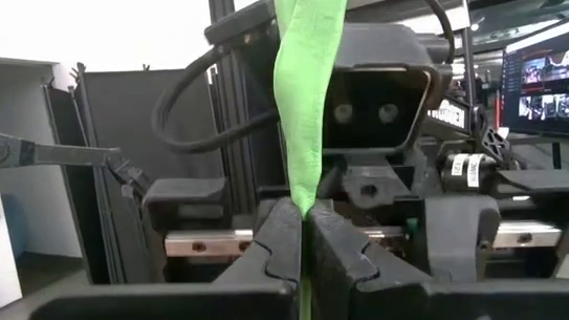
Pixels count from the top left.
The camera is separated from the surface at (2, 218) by 284 cm.
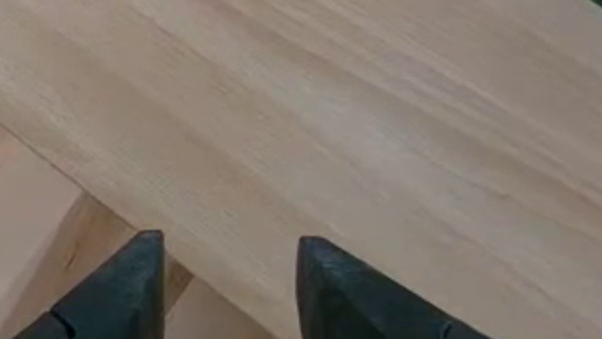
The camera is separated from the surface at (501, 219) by 27 cm.
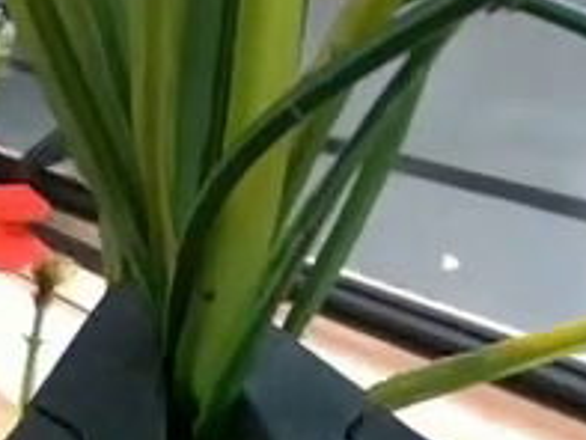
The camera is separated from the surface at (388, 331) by 57 cm.
